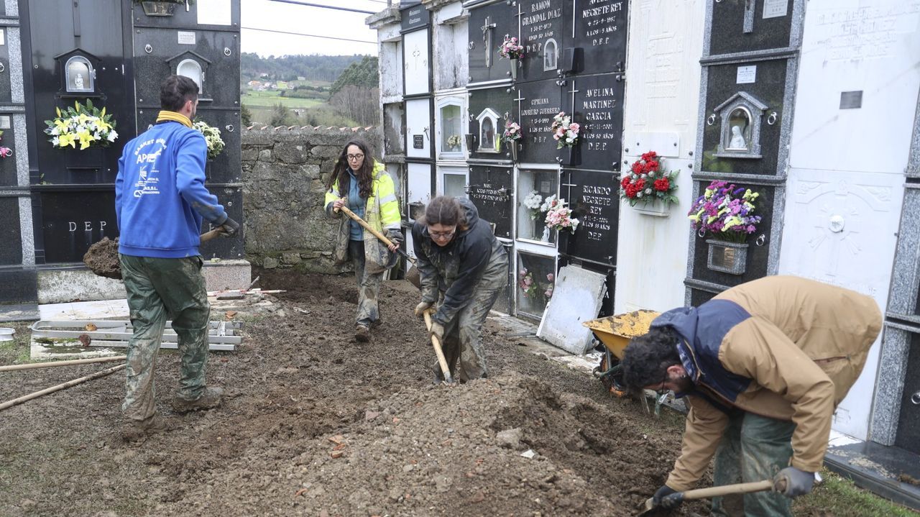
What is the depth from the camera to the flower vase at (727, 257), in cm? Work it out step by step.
Edge pixels: (707, 256), (747, 256)
Actual size parallel to the image plane ≈ 28.2 cm
Size in the image = 747 - 707 = 40 px
Focal length ≈ 730 px
Depth = focal length · actual size / size in the image = 730 · 28.2 / 40 = 514.6 cm
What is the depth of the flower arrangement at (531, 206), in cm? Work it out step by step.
Edge pixels: (526, 195), (540, 216)
Actual size parallel to the image plane ≈ 26.7 cm
Size in the image = √((540 - 526)² + (216 - 195)²) = 25 px
Depth = focal length · actual size / size in the image = 730 · 26.7 / 25 = 779.6 cm
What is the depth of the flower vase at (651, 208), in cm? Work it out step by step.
Edge pixels: (631, 207), (670, 210)
Actual size parallel to the image plane ≈ 31.5 cm
Size in the image = √((670 - 631)² + (210 - 207)²) = 39 px
Depth = focal length · actual size / size in the image = 730 · 31.5 / 39 = 589.6 cm
